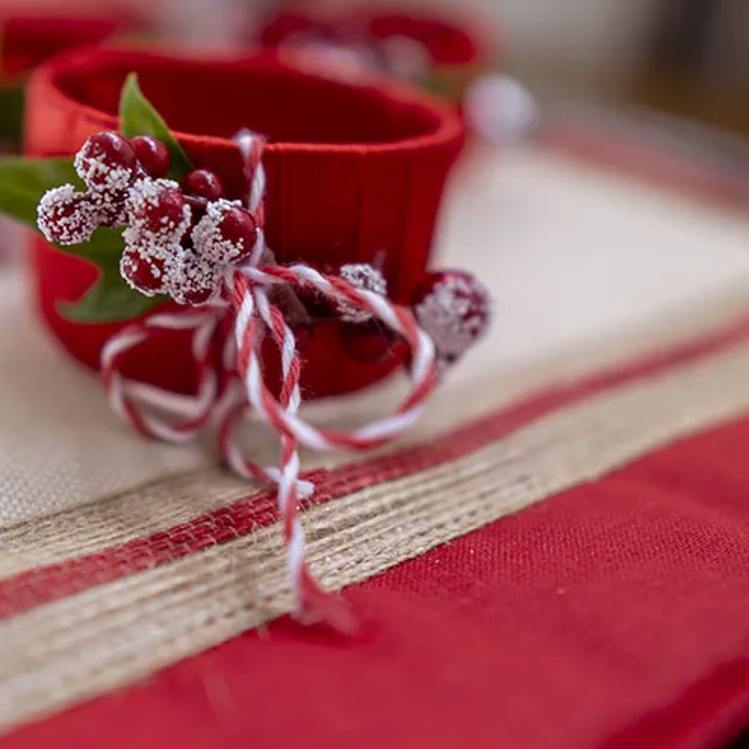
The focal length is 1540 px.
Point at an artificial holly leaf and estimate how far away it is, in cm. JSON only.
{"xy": [59, 171], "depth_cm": 17.4}
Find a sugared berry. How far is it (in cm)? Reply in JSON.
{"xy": [453, 310], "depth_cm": 17.6}
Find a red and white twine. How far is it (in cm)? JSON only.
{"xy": [247, 382], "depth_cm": 16.1}
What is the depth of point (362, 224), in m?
0.18
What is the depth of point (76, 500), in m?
0.17
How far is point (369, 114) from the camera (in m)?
0.20
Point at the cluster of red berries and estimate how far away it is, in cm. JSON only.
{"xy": [152, 217], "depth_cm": 15.9}
